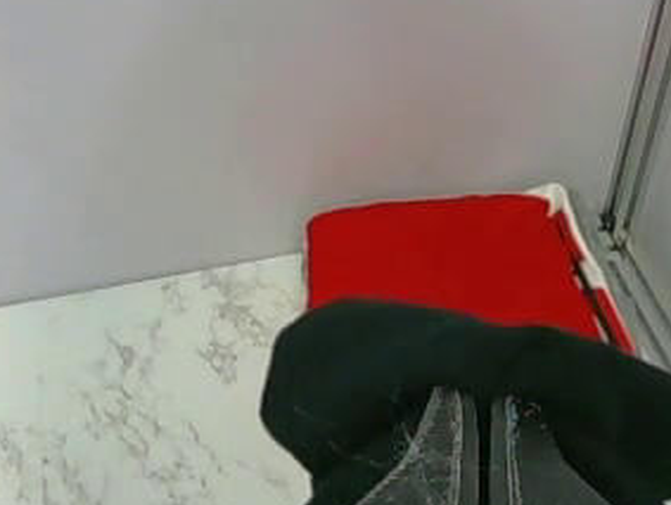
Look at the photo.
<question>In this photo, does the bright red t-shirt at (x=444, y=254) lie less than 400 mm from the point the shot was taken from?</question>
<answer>no</answer>
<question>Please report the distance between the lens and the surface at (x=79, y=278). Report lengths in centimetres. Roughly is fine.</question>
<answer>88 cm or so.</answer>
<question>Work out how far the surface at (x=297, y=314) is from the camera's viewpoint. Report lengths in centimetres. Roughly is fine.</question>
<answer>Roughly 87 cm from the viewpoint.</answer>
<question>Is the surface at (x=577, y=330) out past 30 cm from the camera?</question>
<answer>yes</answer>
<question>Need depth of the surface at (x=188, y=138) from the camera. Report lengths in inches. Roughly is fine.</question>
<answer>31 in, roughly.</answer>
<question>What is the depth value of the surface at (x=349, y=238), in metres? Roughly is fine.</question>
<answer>That's 0.82 m.</answer>
